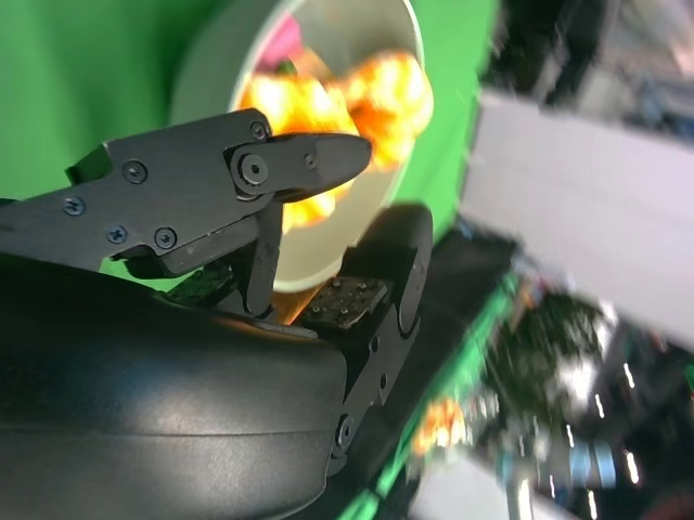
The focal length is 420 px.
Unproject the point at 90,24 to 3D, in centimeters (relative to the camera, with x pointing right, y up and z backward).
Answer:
(-12.8, 11.5, -20.4)

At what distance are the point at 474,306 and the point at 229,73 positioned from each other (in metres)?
1.040

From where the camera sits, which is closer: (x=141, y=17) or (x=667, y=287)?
(x=141, y=17)

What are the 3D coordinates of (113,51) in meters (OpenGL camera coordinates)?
(-0.124, 0.109, -0.218)

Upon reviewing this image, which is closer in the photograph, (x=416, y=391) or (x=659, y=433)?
(x=416, y=391)

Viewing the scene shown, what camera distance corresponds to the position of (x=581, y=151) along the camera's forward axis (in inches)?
87.62

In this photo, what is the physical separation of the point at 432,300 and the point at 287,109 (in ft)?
3.185

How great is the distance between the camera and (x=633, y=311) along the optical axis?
250.8 centimetres

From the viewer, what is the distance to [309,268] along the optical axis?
329 mm

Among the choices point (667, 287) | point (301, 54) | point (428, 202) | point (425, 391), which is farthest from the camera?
point (667, 287)

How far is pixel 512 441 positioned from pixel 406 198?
908mm

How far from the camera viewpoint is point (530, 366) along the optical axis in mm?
4331

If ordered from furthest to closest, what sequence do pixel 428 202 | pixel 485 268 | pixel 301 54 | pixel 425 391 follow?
pixel 485 268 > pixel 425 391 > pixel 428 202 > pixel 301 54

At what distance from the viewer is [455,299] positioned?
3.778 feet

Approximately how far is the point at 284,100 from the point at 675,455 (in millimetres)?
6323

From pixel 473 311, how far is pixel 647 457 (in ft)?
17.297

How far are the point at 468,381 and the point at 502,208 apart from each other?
1.895 meters

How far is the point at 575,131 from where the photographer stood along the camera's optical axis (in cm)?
219.8

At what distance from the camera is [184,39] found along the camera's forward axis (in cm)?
24.6

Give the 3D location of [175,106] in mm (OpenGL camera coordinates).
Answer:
(-104, 90, -248)

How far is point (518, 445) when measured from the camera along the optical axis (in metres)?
1.172

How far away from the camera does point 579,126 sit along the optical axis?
2.175 meters

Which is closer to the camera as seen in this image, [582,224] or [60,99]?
[60,99]
